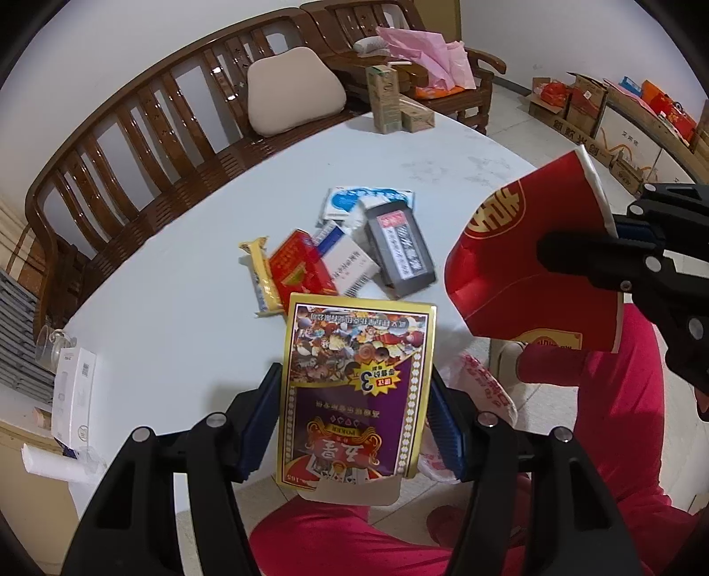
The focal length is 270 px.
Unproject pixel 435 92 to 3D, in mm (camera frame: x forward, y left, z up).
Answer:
(840, -342, 840)

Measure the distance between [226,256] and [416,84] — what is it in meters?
0.859

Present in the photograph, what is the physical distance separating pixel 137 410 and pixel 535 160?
179.6 centimetres

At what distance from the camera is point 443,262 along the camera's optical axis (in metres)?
0.294

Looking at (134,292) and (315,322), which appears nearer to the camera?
(315,322)

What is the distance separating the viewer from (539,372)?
0.489 meters

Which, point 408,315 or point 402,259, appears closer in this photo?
point 408,315

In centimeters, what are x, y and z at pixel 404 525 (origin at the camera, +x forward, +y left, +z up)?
(53.2, -14.1, -61.4)

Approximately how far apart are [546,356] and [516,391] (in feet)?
0.768

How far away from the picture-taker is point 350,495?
9.0cm

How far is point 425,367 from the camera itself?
0.302 ft

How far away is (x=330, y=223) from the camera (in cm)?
29.9

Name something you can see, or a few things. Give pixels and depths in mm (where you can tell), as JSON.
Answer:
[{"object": "yellow wrapper", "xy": [262, 275], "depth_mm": 284}, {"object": "beige cushion", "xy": [293, 89], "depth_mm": 849}, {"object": "red box", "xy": [297, 266], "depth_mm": 275}, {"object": "round white table", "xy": [177, 310], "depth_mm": 329}, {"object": "blue-white box", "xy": [350, 202], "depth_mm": 331}, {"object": "white box", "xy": [73, 390]}]

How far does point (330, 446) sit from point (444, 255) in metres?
0.258

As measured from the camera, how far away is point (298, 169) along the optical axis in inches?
16.85

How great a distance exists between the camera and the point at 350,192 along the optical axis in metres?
0.339

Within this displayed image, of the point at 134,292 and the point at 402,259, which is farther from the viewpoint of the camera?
the point at 134,292

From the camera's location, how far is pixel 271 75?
0.814 metres
